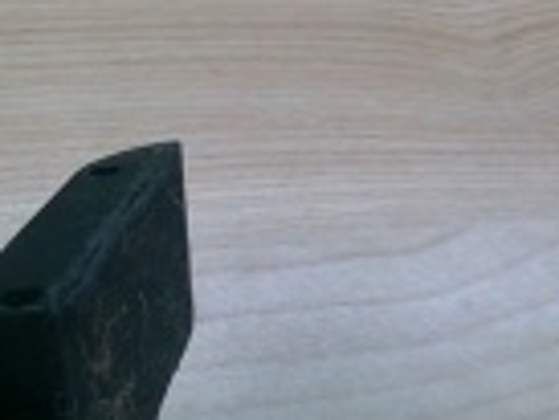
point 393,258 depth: 17.1 centimeters
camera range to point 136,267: 8.6 centimeters
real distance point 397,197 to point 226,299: 4.0 centimeters
